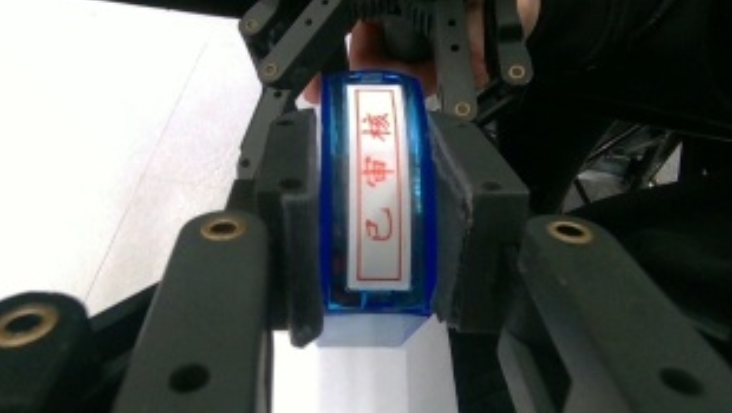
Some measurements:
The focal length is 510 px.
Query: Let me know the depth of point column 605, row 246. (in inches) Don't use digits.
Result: Three inches
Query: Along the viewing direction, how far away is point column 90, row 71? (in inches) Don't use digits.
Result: Sixteen inches
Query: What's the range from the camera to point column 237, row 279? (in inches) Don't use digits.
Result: Three inches
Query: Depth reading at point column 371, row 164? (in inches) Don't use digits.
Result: Four inches
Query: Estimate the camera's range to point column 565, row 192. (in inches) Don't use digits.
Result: Nineteen inches
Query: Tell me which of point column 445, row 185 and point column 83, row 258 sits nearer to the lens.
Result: Point column 445, row 185
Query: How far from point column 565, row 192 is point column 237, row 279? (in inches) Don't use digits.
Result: Eighteen inches
